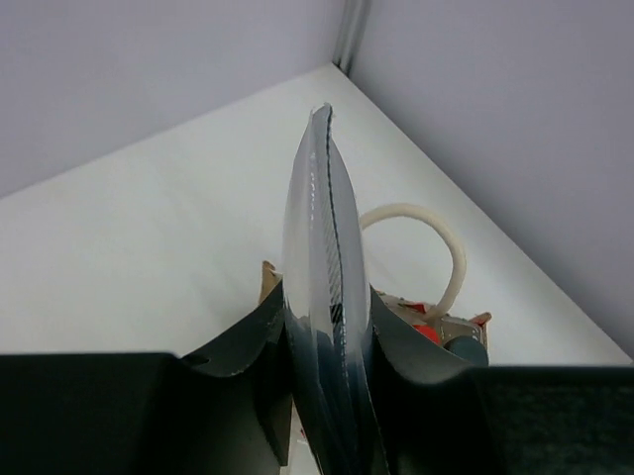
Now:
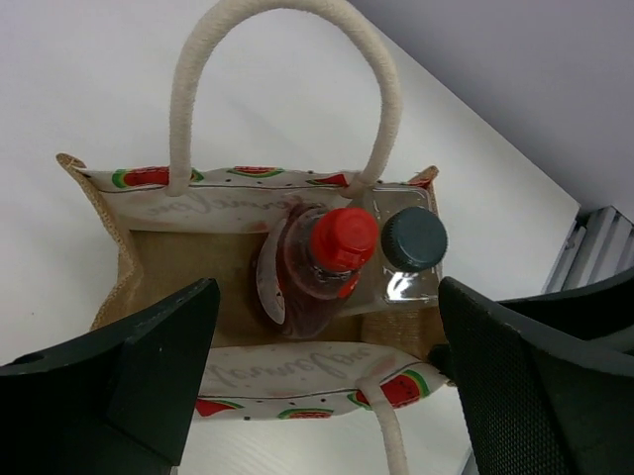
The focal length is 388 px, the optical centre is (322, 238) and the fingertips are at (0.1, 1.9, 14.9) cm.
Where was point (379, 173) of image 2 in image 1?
[447, 309]
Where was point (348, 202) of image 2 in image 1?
[424, 324]
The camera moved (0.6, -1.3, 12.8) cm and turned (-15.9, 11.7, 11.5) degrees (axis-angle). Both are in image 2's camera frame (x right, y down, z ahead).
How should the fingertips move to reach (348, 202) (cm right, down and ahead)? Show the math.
Match in image 1: (424, 324)
Lens distortion: small
Corrected for the turn = (424, 324) rotated by (15.9, -11.7, -11.5) degrees = (345, 201)
Parallax in x = 345 − 348 = -3 px, too small to triangulate
Depth ≈ 25.3 cm
Right of the camera = (x − centre x) × depth ÷ focal length = (348 − 322) × 25.3 ÷ 388 = 1.7 cm
Down from the camera = (y − centre y) × depth ÷ focal length = (202 − 238) × 25.3 ÷ 388 = -2.3 cm
Offset = (right, down, depth) − fingertips = (1.7, -2.3, 25.3) − (0.1, 1.9, 14.9) = (1.6, -4.2, 10.4) cm
Between the fingers? no
